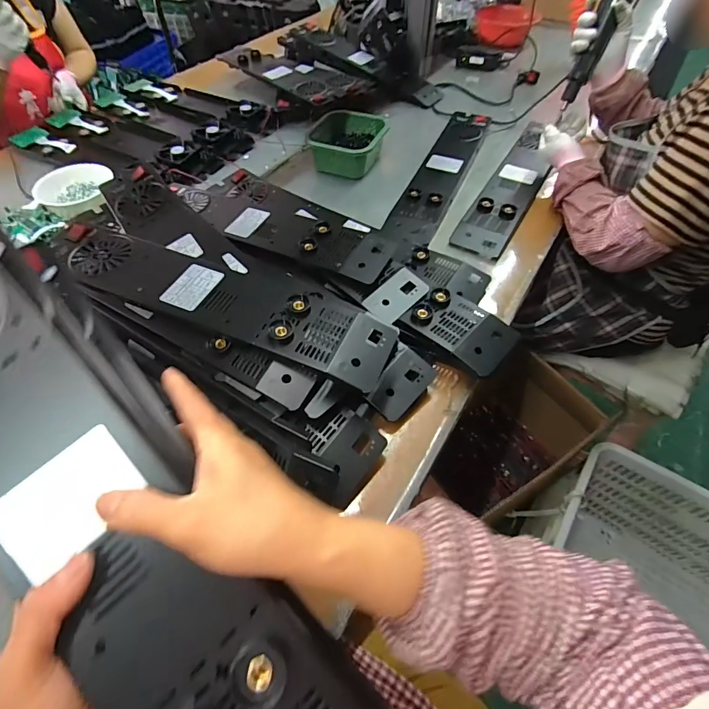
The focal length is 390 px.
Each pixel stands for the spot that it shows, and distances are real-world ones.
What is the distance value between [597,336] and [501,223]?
0.314 meters

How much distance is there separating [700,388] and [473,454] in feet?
2.770

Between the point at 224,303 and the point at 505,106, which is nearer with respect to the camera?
the point at 224,303

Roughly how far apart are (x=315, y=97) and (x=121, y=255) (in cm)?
73.0

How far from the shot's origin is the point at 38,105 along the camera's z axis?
3.427 ft

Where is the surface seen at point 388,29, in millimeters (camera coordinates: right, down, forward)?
(97, -936, 1131)

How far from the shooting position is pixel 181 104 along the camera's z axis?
1.109 m

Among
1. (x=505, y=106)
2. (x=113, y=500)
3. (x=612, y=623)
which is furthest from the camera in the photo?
(x=505, y=106)

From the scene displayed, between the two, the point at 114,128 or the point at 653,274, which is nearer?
the point at 653,274

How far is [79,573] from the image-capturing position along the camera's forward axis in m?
0.209

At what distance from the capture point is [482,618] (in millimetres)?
232

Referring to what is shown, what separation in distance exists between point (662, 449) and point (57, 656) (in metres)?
1.562

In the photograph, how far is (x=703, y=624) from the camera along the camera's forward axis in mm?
1002

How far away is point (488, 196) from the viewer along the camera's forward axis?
2.587 ft

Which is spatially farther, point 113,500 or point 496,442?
point 496,442

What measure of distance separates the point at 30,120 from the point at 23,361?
1214mm

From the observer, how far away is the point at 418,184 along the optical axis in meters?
0.810

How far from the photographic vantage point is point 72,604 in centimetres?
20.5

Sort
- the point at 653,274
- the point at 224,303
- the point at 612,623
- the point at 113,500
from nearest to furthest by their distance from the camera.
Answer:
the point at 113,500, the point at 612,623, the point at 224,303, the point at 653,274

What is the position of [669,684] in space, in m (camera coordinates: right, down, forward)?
(0.167, 0.175, 0.208)

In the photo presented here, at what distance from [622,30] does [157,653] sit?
1.091 meters

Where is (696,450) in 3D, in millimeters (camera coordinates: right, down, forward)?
(1058, 297, 1213)

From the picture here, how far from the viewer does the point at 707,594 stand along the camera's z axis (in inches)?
38.84
